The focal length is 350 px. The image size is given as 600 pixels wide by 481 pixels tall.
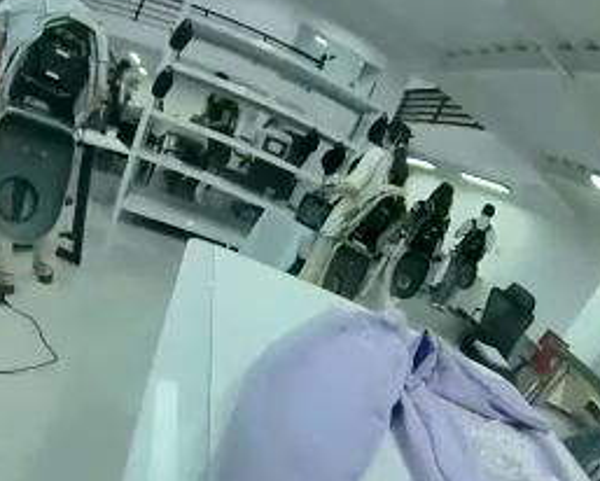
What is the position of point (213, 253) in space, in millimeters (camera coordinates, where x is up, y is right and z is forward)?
(-16, -131, 544)

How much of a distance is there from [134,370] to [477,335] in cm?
303.9

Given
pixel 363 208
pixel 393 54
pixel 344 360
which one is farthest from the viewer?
pixel 393 54

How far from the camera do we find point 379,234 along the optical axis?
242.3cm

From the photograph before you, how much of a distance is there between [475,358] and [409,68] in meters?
3.001

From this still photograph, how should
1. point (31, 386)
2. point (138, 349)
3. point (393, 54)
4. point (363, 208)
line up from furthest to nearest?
point (393, 54)
point (363, 208)
point (138, 349)
point (31, 386)

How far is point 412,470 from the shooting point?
25.3 centimetres

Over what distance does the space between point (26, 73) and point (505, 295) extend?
377.5 centimetres

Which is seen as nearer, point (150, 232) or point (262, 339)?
point (262, 339)

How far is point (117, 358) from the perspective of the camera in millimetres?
1329

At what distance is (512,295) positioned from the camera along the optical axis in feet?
10.734

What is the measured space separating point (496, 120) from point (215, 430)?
5199mm

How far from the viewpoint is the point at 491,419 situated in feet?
1.518

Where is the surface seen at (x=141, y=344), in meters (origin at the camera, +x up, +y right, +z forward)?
(-0.464, -0.743, 1.506)

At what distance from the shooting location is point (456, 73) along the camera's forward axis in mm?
3909

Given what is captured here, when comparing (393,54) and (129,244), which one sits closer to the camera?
(129,244)

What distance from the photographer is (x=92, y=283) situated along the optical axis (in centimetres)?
180.1

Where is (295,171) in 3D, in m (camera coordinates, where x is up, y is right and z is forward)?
(0.628, -0.035, 3.404)

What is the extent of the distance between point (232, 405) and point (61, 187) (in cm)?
126.2

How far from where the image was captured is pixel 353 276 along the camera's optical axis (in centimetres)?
247.6

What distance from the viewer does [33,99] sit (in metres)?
1.119

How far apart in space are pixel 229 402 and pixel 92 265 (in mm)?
2153
